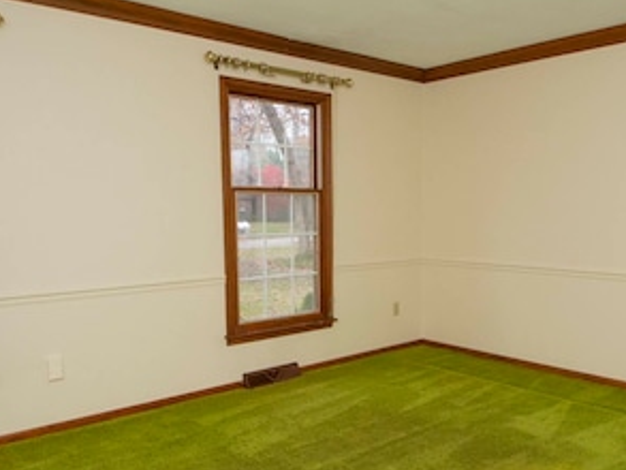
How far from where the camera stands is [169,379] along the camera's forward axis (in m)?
4.06

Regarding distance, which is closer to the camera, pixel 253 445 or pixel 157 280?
pixel 253 445

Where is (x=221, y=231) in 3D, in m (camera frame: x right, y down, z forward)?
(-0.61, -0.01, 4.29)

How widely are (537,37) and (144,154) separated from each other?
2.82 m

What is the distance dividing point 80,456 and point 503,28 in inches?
145

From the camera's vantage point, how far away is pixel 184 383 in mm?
4119

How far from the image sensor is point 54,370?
3628 millimetres

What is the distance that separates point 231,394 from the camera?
423 centimetres

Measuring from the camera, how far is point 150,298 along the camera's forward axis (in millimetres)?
3973

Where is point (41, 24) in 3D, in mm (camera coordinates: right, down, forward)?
(-1443, -1122, 3574)

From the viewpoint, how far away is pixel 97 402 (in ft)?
12.4

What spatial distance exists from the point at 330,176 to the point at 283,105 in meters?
0.63

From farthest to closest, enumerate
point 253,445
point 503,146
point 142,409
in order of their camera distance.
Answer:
point 503,146, point 142,409, point 253,445

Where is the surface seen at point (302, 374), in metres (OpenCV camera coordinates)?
(-0.07, 1.07, 4.62)

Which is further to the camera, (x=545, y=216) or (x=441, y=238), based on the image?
(x=441, y=238)

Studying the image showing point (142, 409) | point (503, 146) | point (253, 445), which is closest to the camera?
point (253, 445)

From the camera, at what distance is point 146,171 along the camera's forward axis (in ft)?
13.0

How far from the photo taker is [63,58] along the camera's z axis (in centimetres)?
364

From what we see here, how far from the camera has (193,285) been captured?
4.16m

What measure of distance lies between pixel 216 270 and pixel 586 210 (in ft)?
8.75

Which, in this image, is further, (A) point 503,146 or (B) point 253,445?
(A) point 503,146

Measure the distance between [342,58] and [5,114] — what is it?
2448 mm

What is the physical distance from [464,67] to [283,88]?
159 cm
